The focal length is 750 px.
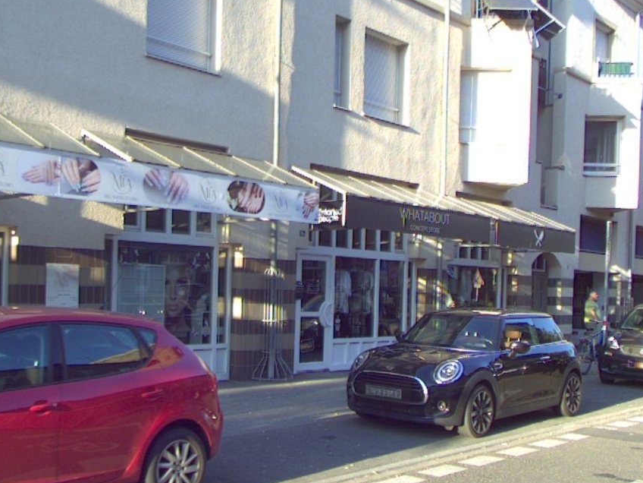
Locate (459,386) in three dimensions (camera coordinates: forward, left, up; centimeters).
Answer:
(863, -153, -157)

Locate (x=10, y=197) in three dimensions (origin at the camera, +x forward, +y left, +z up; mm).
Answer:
(9413, 4039, 569)

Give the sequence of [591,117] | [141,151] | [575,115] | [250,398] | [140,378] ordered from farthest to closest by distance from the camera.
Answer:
[591,117], [575,115], [141,151], [250,398], [140,378]

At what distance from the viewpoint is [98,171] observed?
29.3 feet

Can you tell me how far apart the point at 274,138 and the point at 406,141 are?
3861 millimetres

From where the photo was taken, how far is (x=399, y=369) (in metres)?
8.91

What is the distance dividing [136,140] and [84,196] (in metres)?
2.12

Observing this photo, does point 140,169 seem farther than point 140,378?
Yes

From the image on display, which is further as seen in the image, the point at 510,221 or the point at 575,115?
the point at 575,115

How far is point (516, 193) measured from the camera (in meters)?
19.3

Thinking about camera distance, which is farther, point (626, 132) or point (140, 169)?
point (626, 132)

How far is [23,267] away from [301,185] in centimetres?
431

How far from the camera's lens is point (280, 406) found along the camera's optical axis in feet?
32.9

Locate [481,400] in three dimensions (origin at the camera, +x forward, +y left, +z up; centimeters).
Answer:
(887, -181, -176)

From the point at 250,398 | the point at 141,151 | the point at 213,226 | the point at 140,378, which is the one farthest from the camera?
the point at 213,226

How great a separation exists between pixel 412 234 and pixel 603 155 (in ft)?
34.0

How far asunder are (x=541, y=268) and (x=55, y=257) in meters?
16.9

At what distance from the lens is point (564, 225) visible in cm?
1822

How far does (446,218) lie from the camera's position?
1457cm

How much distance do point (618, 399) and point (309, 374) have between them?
16.0ft

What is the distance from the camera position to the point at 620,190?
22.6m

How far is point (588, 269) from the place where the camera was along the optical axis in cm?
2549

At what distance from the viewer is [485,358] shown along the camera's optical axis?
29.8 feet
